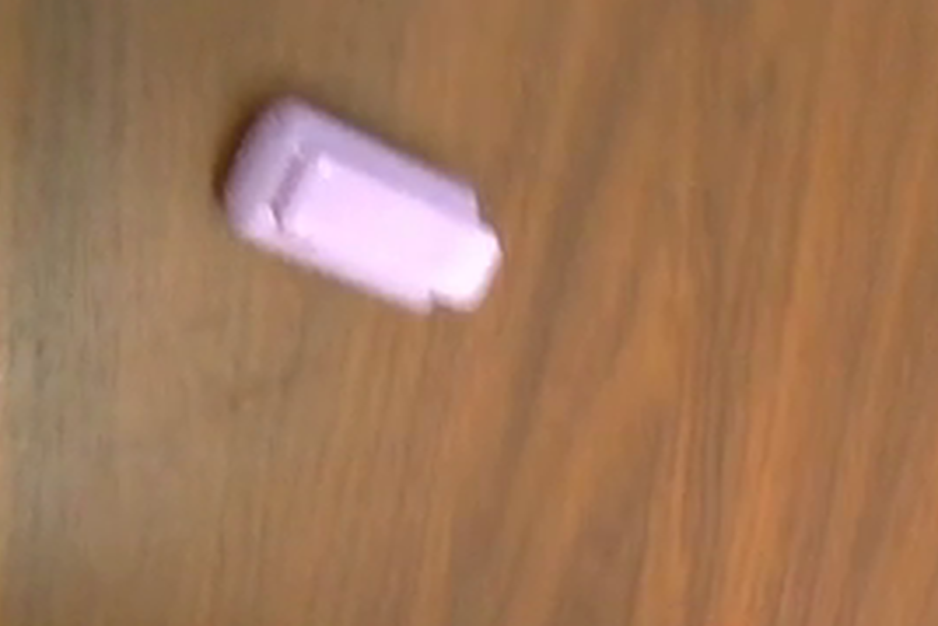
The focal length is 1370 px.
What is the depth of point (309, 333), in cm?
24.8
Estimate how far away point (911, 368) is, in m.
0.343
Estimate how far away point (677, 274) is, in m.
0.288
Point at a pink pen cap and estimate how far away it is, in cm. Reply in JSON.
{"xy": [362, 208], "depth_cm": 22.9}
